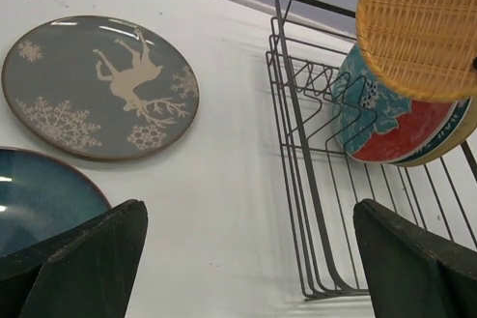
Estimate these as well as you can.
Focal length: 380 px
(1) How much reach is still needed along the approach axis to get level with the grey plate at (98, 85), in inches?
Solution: Approx. 11 inches.
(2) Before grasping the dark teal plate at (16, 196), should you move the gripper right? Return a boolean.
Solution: False
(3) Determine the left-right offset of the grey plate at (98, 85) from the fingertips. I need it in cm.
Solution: 19 centimetres left.
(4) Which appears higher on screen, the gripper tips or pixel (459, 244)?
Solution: The gripper tips.
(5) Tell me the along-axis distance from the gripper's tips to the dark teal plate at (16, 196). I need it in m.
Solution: Approx. 0.11 metres.
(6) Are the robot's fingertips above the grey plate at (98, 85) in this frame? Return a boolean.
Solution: False.
